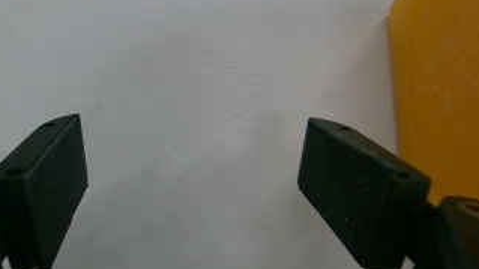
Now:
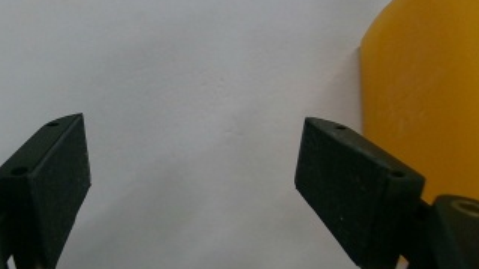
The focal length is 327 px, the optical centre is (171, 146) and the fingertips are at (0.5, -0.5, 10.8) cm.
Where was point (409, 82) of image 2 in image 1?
[452, 48]
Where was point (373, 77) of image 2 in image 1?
[405, 48]
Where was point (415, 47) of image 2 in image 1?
[458, 4]
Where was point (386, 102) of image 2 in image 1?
[426, 74]
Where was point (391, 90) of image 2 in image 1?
[428, 60]
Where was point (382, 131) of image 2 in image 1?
[420, 108]
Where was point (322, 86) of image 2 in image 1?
[345, 62]
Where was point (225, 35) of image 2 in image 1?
[233, 12]
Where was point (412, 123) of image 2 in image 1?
[462, 95]
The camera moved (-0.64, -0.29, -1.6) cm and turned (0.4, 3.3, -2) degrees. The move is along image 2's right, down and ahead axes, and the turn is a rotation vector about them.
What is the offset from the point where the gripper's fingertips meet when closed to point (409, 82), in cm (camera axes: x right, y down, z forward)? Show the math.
In image 1: (452, 48)
Lens distortion: small
Corrected for the turn = (452, 48) rotated by (-0.4, -3.3, 2) degrees = (423, 64)
Disparity in y = 64 - 82 = -18 px
Pixels from centre = 64 - 146 = -82 px
Depth = (focal length * move down - pixels from centre * move ahead) / disparity = (327 * (-0.29) - (-82) * (-1.6)) / (-18) = (-94.83 - 131.2) / (-18) = -226.03 / (-18) = 12.6 cm
Right of the camera = (x - centre x) * depth / focal length = (409 - 171) * 12.6 / 327 = 9.2 cm
Down from the camera = (y - centre y) * depth / focal length = (82 - 146) * 12.6 / 327 = -2.5 cm
From the fingertips = (right, down, depth) - fingertips = (9.2, -2.5, 12.6) - (0.5, -0.5, 10.8) = (8.7, -2.0, 1.8) cm
Between the fingers? no
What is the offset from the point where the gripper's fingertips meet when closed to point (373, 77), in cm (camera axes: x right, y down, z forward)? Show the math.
In image 1: (405, 48)
Lens distortion: small
Corrected for the turn = (405, 48) rotated by (-0.4, -3.3, 2) degrees = (380, 62)
Disparity in y = 62 - 77 = -15 px
Pixels from centre = 62 - 146 = -84 px
Depth = (focal length * move down - pixels from centre * move ahead) / disparity = (327 * (-0.29) - (-84) * (-1.6)) / (-15) = (-94.83 - 134.4) / (-15) = -229.23 / (-15) = 15.3 cm
Right of the camera = (x - centre x) * depth / focal length = (373 - 171) * 15.3 / 327 = 9.5 cm
Down from the camera = (y - centre y) * depth / focal length = (77 - 146) * 15.3 / 327 = -3.2 cm
From the fingertips = (right, down, depth) - fingertips = (9.5, -3.2, 15.3) - (0.5, -0.5, 10.8) = (9.0, -2.7, 4.5) cm
Between the fingers? no
